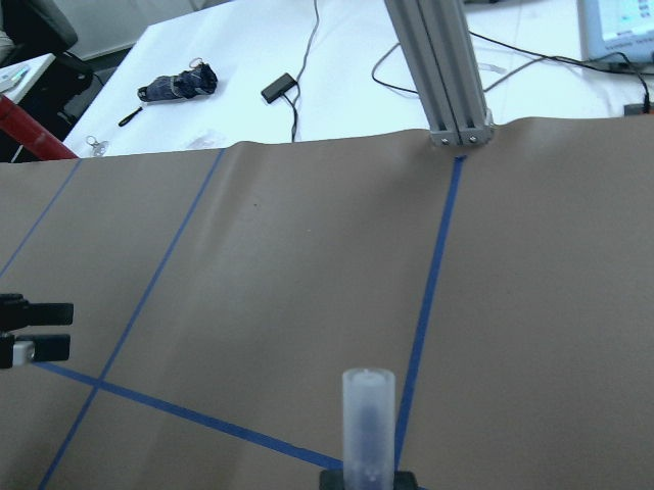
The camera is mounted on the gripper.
Q1. What's the range from the camera to the surface at <109, 332> (inches)? Round it.
A1. 25 inches, roughly.

Q2. What's the distance from my viewpoint to the surface at <35, 408> (inches)? Round it.
A2. 25 inches, roughly.

Q3. Can you tell if the surface at <279, 145> is more than 10 inches away from the camera?
A3. Yes.

Q4. Find the difference in distance from the camera, the surface at <306, 121> versus the surface at <552, 400>. Give it in inches. Round it.
A4. Around 21 inches, I think.

Q5. I'm trying to tell which is farther from the camera, the surface at <154, 203> or the surface at <278, 22>.
A5. It's the surface at <278, 22>.

